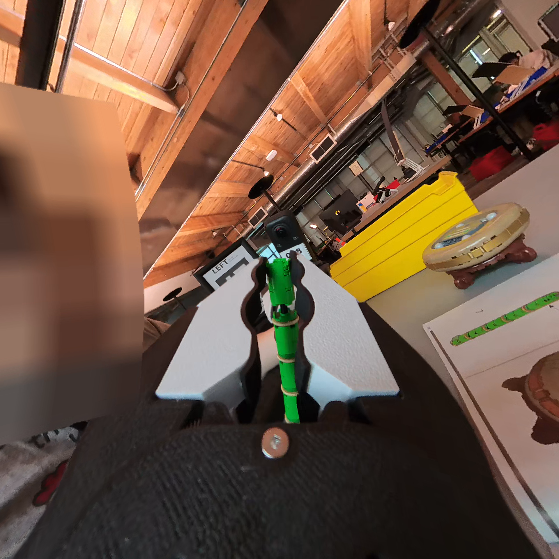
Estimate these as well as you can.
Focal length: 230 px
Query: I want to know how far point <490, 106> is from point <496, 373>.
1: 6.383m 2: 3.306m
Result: 2: 3.306m
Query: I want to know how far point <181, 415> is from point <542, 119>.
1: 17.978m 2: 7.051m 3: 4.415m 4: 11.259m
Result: 3: 4.415m
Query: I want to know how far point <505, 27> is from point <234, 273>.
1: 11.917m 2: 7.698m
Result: 2: 7.698m
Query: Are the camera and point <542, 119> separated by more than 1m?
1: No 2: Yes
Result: 2: Yes
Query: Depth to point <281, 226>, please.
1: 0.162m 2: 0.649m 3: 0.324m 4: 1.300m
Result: 3: 0.324m
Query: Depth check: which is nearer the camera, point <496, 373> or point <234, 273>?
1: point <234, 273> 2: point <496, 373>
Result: 2: point <496, 373>
